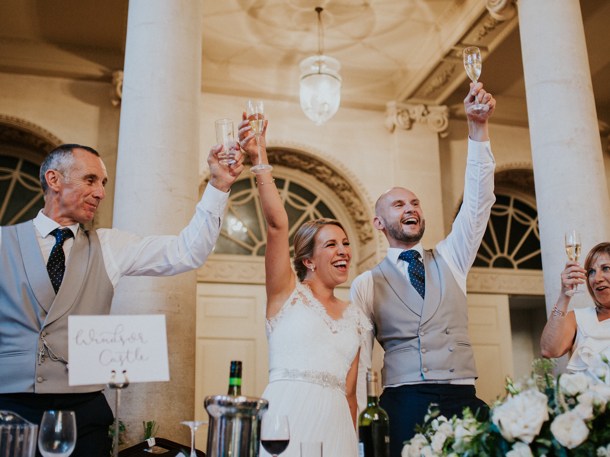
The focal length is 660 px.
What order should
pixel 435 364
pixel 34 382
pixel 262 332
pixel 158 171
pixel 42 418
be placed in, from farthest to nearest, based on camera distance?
pixel 262 332 > pixel 158 171 > pixel 435 364 > pixel 34 382 > pixel 42 418

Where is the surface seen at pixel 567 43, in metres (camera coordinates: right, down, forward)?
(2.07, -1.46, 5.08)

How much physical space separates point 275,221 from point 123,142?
1.82 m

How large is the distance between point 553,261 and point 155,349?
3638 mm

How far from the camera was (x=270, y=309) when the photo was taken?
112 inches

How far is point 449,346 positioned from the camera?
2.93 m

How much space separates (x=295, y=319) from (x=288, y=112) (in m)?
6.22

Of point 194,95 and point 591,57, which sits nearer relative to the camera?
point 194,95

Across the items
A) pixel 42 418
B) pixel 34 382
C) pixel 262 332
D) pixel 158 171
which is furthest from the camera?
pixel 262 332

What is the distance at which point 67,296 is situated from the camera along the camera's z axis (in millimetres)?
2513

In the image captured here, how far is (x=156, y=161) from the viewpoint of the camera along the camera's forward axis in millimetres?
3972

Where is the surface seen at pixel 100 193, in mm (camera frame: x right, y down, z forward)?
(-855, -145, 2772)

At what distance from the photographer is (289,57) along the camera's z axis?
8555 millimetres

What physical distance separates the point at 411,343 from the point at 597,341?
947 mm

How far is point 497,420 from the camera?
1.51 meters

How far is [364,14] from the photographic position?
7.69 metres

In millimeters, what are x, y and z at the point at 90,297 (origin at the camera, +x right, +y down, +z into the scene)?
(-831, 269, 2587)

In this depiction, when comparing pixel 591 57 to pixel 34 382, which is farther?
pixel 591 57

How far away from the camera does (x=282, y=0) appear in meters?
7.42

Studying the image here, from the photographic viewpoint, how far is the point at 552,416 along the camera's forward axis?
1.52m

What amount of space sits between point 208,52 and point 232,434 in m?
7.32

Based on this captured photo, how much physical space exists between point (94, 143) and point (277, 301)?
573 centimetres

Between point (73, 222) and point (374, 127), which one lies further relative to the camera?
point (374, 127)
